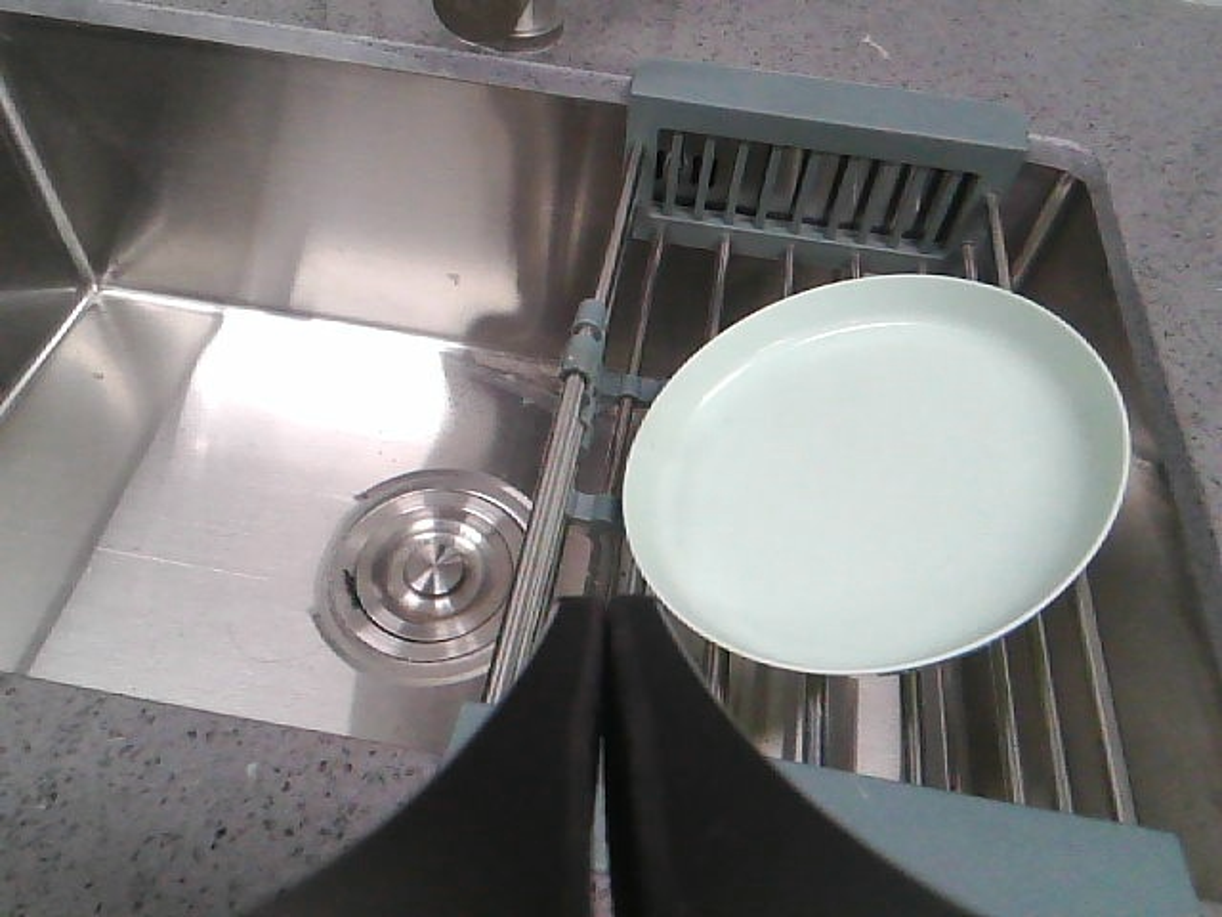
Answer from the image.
Q1. Width across the plate, please. Answer in centimetres. Round it.
A1. 18

Q2. Depth estimate for the drying rack, please. Answer in centimetres. Round it.
A2. 50

Q3. The drying rack near (837, 195) is how far from the plate near (881, 469) in centimetres? Round it.
A3. 19

